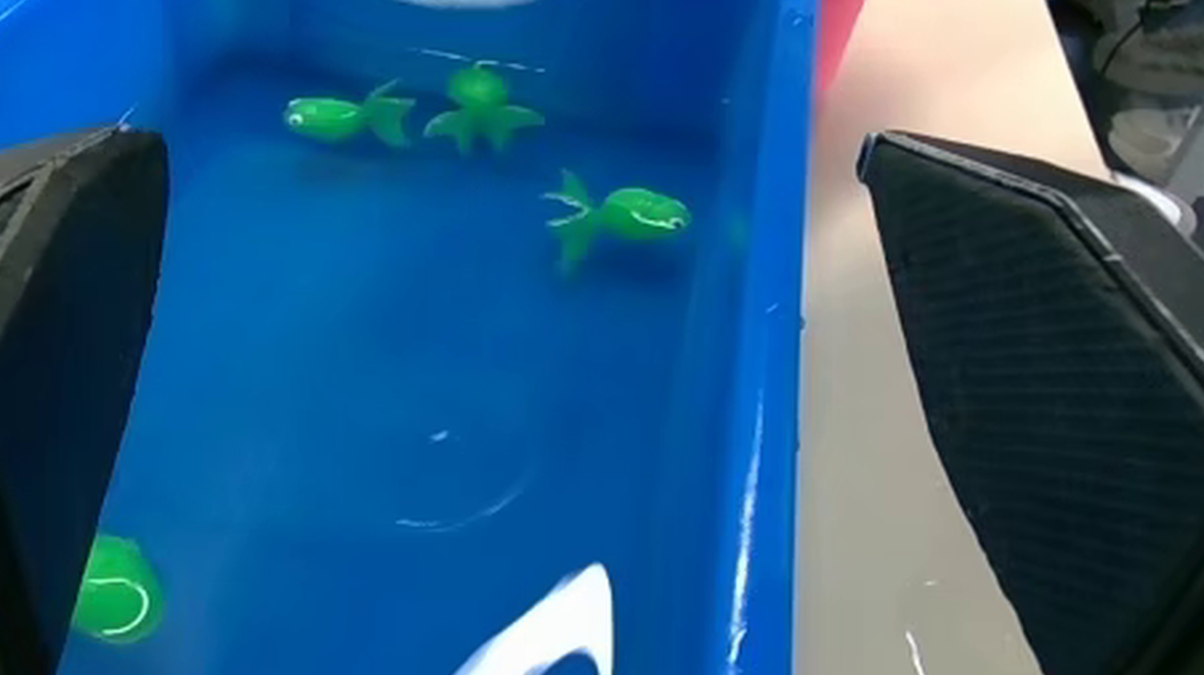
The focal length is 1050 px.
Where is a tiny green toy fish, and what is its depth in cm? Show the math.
Position in the image: (320, 118)
Edges: (289, 106), (405, 115)
Size in pixels = sqrt((405 - 289)^2 + (115 - 106)^2) = 116 px
Actual size: about 3.7 cm
Depth = focal length * actual size / size in pixels = 1050 * 3.7 / 116 = 33.5 cm
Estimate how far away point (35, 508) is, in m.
0.066
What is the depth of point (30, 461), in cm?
6.5
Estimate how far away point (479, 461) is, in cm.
22.7
